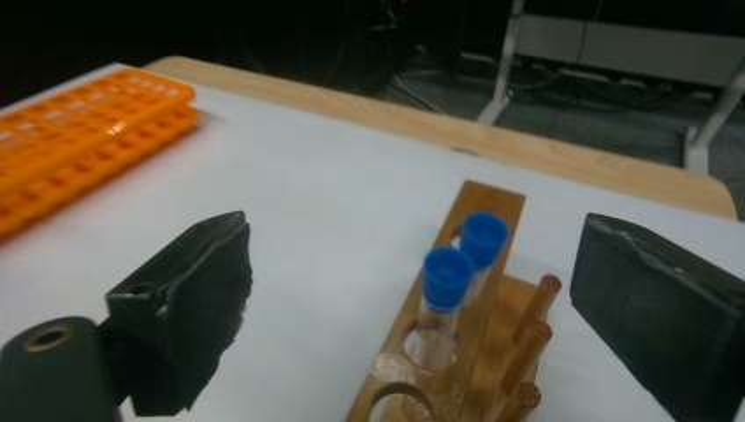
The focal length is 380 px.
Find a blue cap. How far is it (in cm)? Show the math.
Pixel: (448, 268)
Endpoints: (432, 308), (455, 249)
Size in pixels = √((455 − 432)² + (308 − 249)²) = 63 px
Physical size ≈ 2.1 cm
Distance = focal length × physical size ÷ size in pixels = 380 × 2.1 ÷ 63 = 12.7 cm
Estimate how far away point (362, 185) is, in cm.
35.4
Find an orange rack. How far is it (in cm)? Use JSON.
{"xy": [88, 130], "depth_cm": 35.4}
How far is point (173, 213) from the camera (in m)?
0.333
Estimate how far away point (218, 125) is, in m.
0.441
